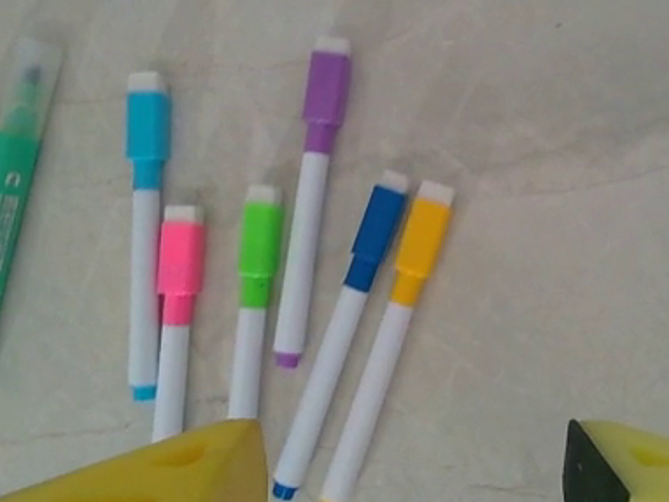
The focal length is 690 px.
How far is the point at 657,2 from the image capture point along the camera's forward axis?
218 millimetres

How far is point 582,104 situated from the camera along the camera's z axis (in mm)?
223

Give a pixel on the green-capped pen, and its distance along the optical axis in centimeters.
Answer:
(253,301), 23.6 centimeters

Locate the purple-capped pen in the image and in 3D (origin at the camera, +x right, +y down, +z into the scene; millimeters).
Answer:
[305, 214], at (-9, -13, 233)

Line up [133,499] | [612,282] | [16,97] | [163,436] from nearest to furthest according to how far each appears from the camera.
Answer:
1. [133,499]
2. [612,282]
3. [163,436]
4. [16,97]

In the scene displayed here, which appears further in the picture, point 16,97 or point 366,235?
point 16,97

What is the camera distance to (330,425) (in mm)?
237

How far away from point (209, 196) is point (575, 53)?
5.41 inches

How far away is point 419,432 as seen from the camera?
0.760 feet

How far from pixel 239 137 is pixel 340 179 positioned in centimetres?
4.0

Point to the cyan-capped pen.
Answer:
[146, 249]

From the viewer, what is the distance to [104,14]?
26.2 cm

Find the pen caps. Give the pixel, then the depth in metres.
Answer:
(328, 93), 0.231 metres

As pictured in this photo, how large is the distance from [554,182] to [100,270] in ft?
0.536

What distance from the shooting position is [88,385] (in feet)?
0.844

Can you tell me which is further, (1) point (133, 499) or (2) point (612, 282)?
(2) point (612, 282)

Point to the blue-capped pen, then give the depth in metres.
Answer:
(345,334), 0.229 metres

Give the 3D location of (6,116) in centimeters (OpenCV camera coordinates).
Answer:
(-12.2, -5.1, 26.5)

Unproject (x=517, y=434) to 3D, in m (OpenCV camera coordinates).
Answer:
(0.060, 0.060, 0.225)

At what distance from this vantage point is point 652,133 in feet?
0.714

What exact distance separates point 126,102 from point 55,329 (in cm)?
8.6

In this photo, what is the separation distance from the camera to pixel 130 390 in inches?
9.98

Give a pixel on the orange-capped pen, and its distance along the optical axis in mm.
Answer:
(382, 354), 226 mm
